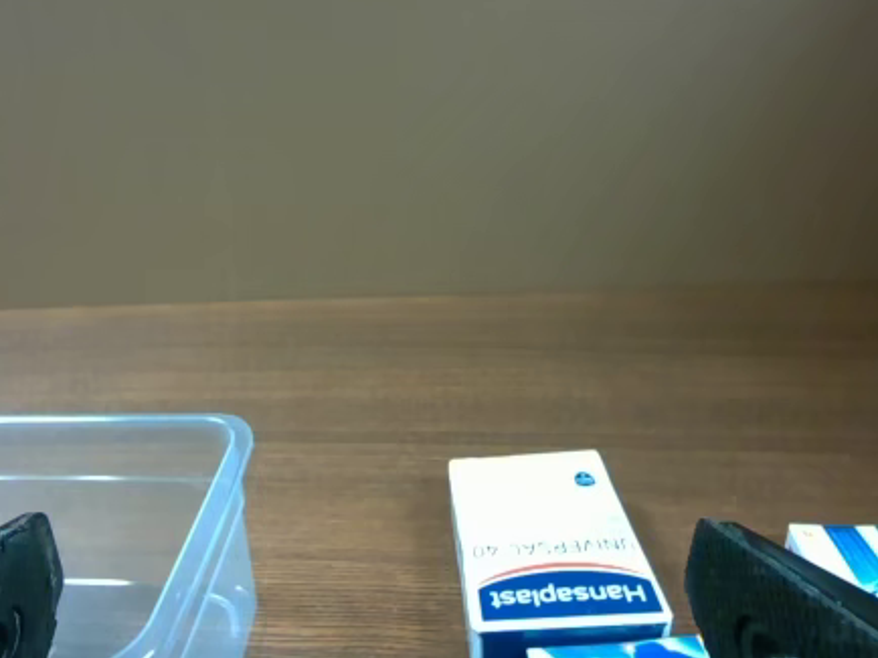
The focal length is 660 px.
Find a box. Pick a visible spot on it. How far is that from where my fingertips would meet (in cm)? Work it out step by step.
Where the fingertips would meet: pixel (389, 548), depth ≈ 9.5 cm
Box: pixel (561, 586), depth ≈ 27.3 cm
Forward = object depth - fingertip depth = 27.3 - 9.5 = 17.8 cm
Right of the fingertips ≈ 7.2 cm
Down from the fingertips ≈ 8.1 cm
Total distance = √(forward² + right² + down²) = √(17.8² + 7.2² + 8.1²) = 20.8 cm
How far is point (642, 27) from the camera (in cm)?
52.2
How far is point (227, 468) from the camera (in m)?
0.248
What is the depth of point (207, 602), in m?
0.217
